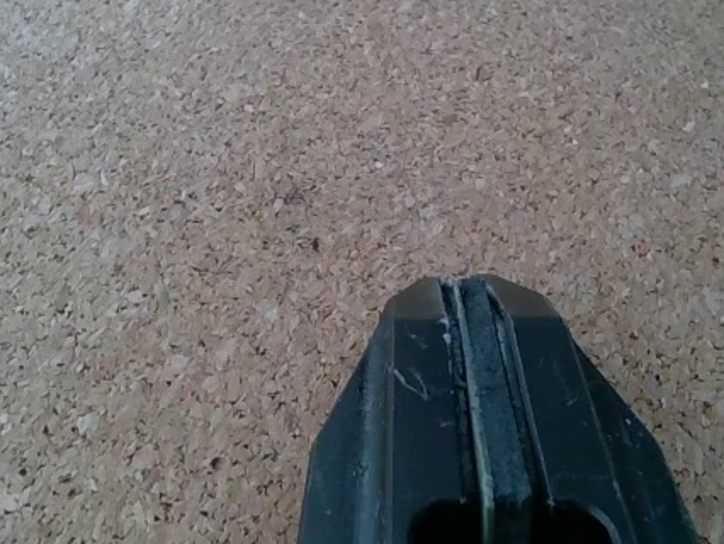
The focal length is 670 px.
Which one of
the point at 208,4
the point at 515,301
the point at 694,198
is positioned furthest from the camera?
the point at 208,4

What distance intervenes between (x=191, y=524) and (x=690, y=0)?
0.145m

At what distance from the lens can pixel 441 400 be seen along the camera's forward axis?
0.219 feet

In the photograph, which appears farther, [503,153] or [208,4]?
[208,4]

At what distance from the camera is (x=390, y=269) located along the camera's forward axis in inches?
4.55

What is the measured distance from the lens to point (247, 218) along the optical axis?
0.123 metres

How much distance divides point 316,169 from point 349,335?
35mm

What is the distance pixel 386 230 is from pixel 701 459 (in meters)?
0.062

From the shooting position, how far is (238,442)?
103 millimetres

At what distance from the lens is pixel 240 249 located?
0.393ft

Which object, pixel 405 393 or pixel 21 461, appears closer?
pixel 405 393

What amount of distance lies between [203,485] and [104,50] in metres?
0.098

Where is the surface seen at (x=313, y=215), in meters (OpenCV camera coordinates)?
(-0.009, -0.010, 0.122)

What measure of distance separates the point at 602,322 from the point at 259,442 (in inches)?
2.26

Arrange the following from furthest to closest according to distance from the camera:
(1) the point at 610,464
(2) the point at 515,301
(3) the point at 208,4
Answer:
(3) the point at 208,4 → (2) the point at 515,301 → (1) the point at 610,464

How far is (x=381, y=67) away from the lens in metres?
0.139

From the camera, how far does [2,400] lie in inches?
4.28

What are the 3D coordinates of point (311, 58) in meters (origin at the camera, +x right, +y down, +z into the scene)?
(-0.011, -0.045, 0.142)

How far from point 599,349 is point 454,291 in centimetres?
3.1

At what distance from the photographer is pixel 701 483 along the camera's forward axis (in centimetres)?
9.5

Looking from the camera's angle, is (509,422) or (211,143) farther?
(211,143)

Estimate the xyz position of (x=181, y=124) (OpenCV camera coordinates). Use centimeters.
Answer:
(-3.6, -2.9, 13.5)

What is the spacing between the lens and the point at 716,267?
11.1 centimetres
